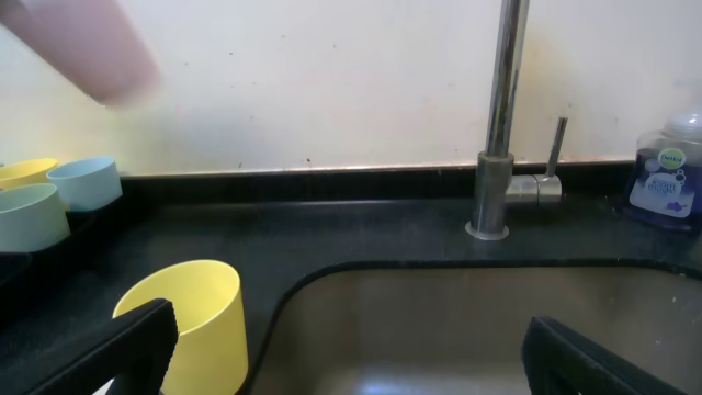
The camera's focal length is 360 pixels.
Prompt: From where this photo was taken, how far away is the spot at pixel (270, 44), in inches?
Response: roughly 17.6in

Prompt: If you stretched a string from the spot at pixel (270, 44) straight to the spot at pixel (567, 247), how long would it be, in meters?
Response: roughly 0.417m

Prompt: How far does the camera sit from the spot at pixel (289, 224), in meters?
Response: roughly 0.461m

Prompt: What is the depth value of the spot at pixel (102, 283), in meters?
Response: roughly 0.376m

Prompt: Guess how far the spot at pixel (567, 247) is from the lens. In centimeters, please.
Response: roughly 38.0cm

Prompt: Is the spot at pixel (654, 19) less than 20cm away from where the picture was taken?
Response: nope

